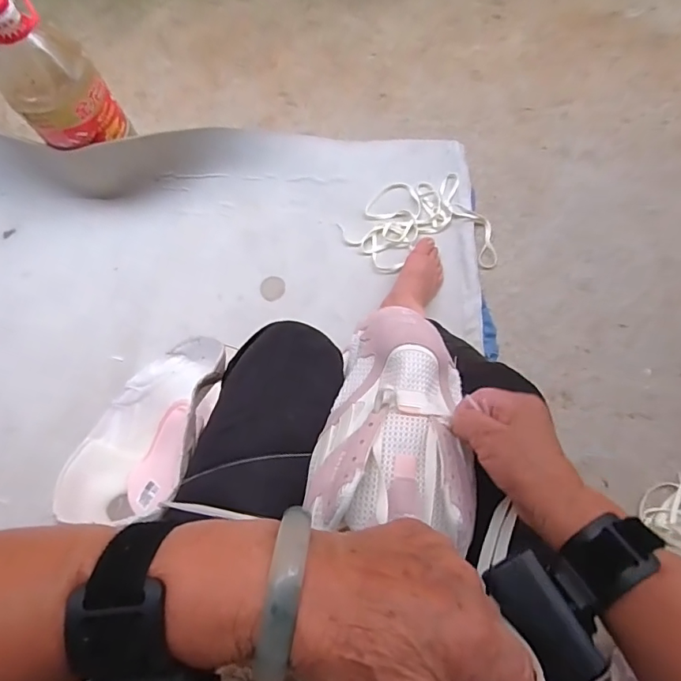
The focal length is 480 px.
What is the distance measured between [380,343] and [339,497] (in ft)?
0.49

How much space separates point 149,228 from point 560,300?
2.595ft

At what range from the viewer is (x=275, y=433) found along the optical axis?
0.39 meters

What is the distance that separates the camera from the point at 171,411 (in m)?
0.50

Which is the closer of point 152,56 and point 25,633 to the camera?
point 25,633

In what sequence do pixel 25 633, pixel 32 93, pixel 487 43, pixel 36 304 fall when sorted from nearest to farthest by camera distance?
pixel 25 633
pixel 32 93
pixel 36 304
pixel 487 43

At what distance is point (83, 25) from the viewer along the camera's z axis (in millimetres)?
1088

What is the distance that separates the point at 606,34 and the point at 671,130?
10.34 inches

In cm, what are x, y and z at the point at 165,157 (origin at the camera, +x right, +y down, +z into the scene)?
(-34.3, -35.9, 93.2)

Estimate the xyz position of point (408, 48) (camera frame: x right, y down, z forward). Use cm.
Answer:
(15.0, -64.8, 105.5)

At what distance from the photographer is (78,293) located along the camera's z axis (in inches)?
35.28

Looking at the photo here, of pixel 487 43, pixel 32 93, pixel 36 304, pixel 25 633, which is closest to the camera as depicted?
pixel 25 633

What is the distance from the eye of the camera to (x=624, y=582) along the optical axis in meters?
0.26

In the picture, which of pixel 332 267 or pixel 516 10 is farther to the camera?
pixel 516 10

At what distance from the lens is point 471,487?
36.6 cm

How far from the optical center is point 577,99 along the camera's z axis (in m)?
0.97

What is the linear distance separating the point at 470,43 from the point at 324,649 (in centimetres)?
118.7

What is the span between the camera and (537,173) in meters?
0.92

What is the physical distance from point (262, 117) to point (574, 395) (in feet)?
2.74

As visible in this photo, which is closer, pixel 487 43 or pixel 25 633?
pixel 25 633

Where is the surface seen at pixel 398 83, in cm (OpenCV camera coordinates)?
(12.7, -56.1, 103.6)

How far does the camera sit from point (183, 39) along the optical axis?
109.4 centimetres

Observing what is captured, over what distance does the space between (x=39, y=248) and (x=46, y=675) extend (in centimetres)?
94.9
